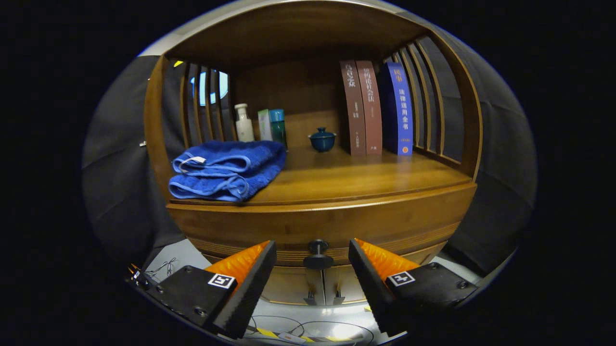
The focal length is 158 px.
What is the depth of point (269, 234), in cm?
17.8
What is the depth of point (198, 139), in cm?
28.5
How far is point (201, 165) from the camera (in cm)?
20.4
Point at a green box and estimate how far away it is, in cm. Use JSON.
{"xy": [263, 125], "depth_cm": 37.7}
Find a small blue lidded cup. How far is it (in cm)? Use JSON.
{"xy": [322, 140], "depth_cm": 36.4}
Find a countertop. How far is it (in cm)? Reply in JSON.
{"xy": [356, 180], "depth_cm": 21.7}
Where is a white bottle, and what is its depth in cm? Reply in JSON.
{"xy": [244, 123], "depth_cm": 36.1}
